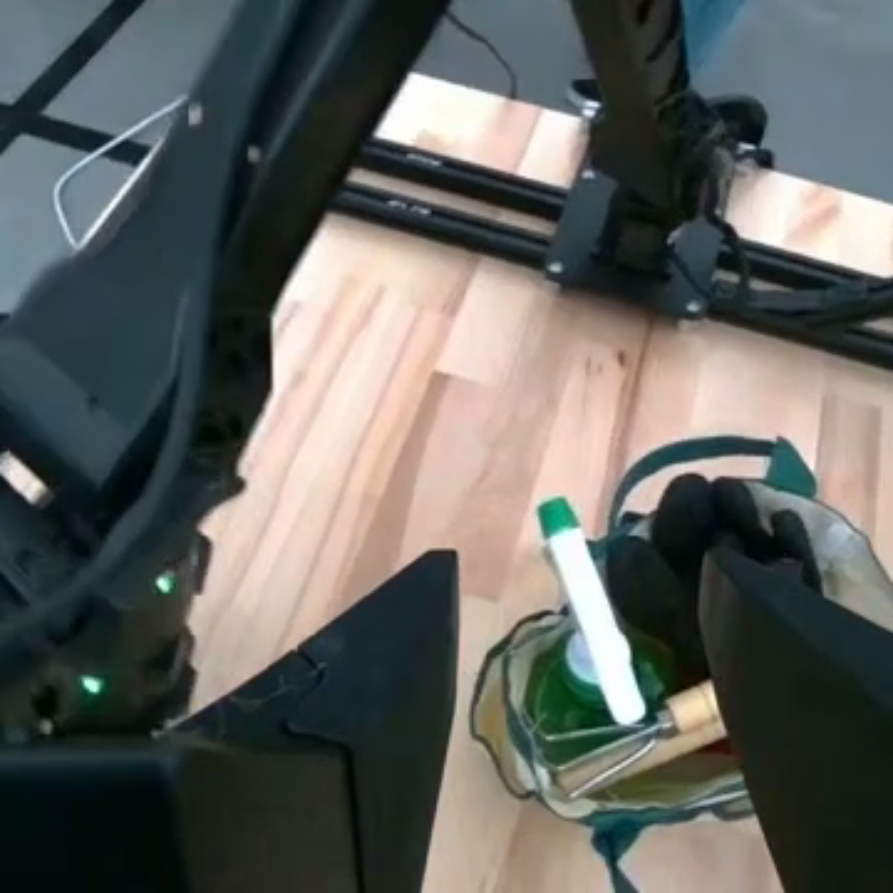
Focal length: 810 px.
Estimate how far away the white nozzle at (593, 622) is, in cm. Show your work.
Physical size: about 9.4 cm
Edge pixels: (546, 503), (634, 724)
Size in pixels = sqrt((634 - 546)^2 + (724 - 503)^2) = 238 px
Depth = focal length * physical size / size in pixels = 810 * 9.4 / 238 = 32.0 cm
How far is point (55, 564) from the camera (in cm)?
24.2
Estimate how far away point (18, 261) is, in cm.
162.0
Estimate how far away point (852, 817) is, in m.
0.07
